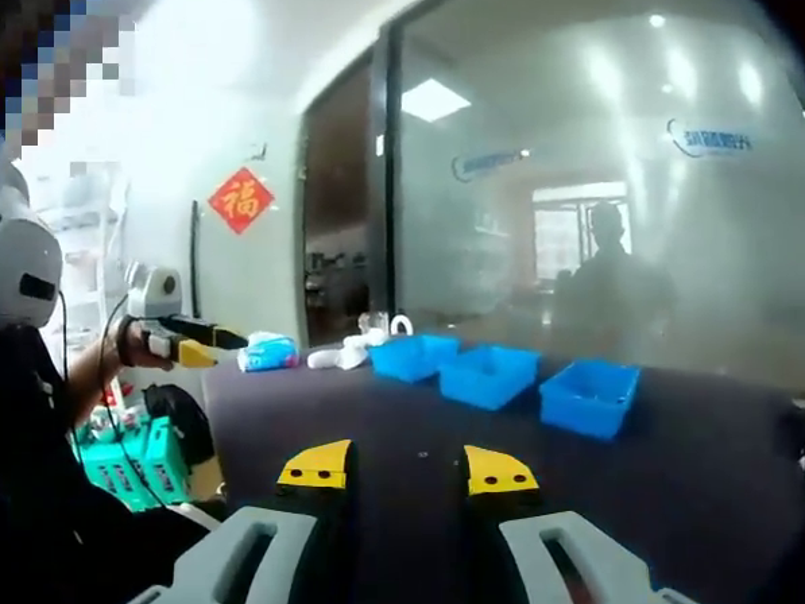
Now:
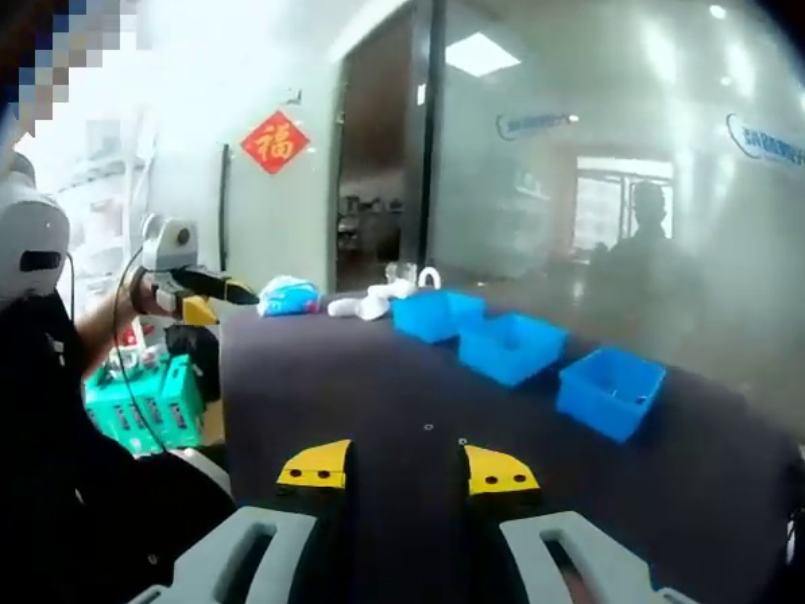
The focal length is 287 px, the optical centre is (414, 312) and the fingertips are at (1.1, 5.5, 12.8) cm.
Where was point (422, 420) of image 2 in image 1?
[415, 449]
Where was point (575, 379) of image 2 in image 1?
[555, 390]
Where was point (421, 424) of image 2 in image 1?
[415, 452]
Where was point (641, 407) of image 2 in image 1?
[622, 406]
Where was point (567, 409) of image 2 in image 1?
[551, 420]
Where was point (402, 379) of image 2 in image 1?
[389, 416]
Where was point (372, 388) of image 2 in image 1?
[362, 427]
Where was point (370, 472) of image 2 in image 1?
[369, 490]
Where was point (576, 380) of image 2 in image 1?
[556, 391]
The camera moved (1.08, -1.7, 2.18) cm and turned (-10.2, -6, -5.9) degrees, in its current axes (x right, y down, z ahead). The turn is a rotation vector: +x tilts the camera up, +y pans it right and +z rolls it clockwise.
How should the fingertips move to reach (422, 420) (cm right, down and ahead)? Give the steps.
Same point in image 1: (415, 449)
Lens distortion: too large to triangulate
Depth ≈ 30.0 cm
Right of the camera ≈ 0.9 cm
Down from the camera ≈ 11.9 cm
From the fingertips = (right, down, depth) - fingertips = (0.9, 11.9, 30.0) - (1.1, 5.5, 12.8) = (-0.2, 6.4, 17.2) cm
Between the fingers? no
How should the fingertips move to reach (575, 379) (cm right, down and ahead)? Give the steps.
Same point in image 1: (555, 390)
Lens distortion: too large to triangulate
Depth ≈ 29.6 cm
Right of the camera ≈ 19.2 cm
Down from the camera ≈ 8.0 cm
From the fingertips = (right, down, depth) - fingertips = (19.2, 8.0, 29.6) - (1.1, 5.5, 12.8) = (18.1, 2.5, 16.8) cm
Between the fingers? no
